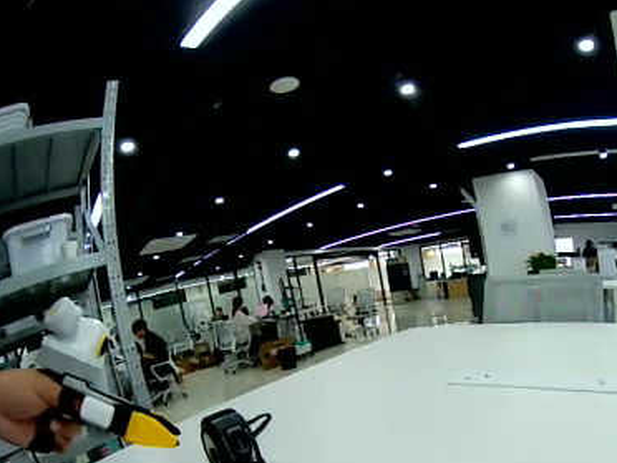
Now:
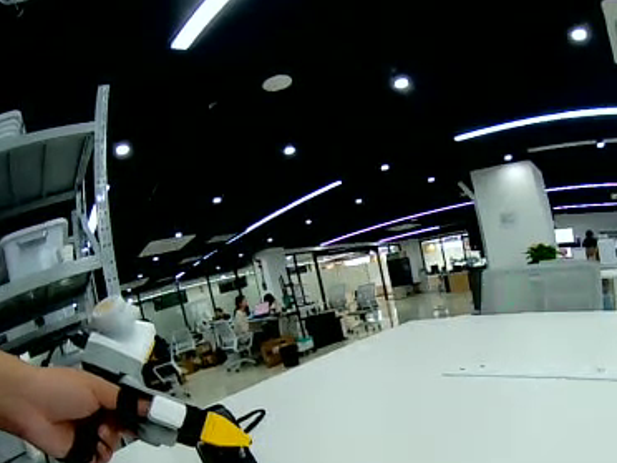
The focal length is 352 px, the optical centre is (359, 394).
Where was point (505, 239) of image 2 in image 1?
[505, 247]
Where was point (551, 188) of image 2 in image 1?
[552, 197]
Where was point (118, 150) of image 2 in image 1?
[123, 147]
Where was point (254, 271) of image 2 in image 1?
[254, 272]
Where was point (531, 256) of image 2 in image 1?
[531, 265]
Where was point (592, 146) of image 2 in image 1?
[595, 157]
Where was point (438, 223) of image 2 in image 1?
[439, 229]
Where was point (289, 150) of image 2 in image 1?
[293, 152]
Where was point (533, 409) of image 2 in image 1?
[538, 419]
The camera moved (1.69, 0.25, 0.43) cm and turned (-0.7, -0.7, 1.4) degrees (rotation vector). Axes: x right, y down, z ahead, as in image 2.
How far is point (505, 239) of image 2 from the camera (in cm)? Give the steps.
Same point in image 1: (505, 247)
Lens distortion: too large to triangulate
Depth by eye ≈ 457.3 cm
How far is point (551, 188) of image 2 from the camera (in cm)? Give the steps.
Same point in image 1: (552, 197)
Lens distortion: too large to triangulate
Depth by eye ≈ 478.3 cm
